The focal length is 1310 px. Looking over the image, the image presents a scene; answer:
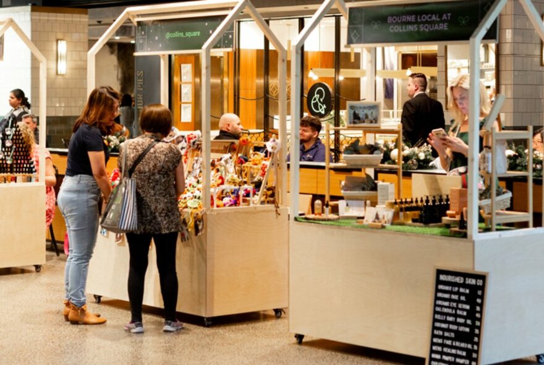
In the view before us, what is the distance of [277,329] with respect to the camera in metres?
8.93

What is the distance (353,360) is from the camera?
7760 mm

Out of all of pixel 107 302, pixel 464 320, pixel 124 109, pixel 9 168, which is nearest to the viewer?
pixel 464 320

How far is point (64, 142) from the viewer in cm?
1584

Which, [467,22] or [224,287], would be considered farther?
[224,287]

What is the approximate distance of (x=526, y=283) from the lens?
737cm

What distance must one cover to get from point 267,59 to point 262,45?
0.82 feet

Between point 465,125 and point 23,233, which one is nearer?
point 465,125

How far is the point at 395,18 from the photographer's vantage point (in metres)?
7.83

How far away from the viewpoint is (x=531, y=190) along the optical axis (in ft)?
25.2

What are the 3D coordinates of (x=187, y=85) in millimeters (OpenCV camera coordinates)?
(-1376, -1566, 21130)

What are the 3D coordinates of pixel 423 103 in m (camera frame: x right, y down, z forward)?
(1.44, -0.75, 12.46)

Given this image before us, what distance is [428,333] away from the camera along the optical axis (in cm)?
715

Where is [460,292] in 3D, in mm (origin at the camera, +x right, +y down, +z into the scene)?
(1016, 590, 7018)

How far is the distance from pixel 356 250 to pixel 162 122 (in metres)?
1.66

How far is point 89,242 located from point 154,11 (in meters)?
2.30

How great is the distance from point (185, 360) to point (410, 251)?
1.50 m

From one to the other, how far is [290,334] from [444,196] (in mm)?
1402

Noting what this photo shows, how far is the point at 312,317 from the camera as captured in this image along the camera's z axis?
8080 millimetres

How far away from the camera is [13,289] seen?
10954 millimetres

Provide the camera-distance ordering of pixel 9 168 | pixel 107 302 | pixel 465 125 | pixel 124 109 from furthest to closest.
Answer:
pixel 124 109
pixel 9 168
pixel 107 302
pixel 465 125

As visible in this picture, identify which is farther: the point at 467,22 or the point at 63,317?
the point at 63,317

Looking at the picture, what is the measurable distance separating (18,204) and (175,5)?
304 centimetres
